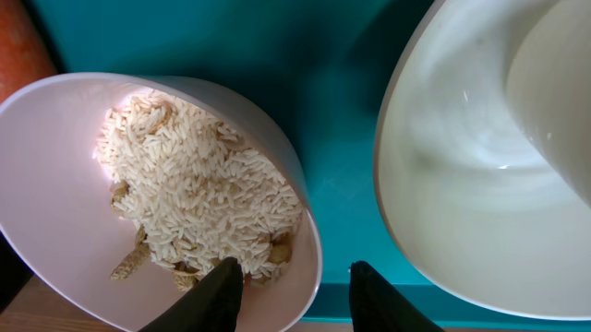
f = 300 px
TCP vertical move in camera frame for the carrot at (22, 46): Up
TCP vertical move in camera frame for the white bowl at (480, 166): Up
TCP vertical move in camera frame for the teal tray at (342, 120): Up
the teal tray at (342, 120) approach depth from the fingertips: 5cm
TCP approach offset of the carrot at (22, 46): 5cm
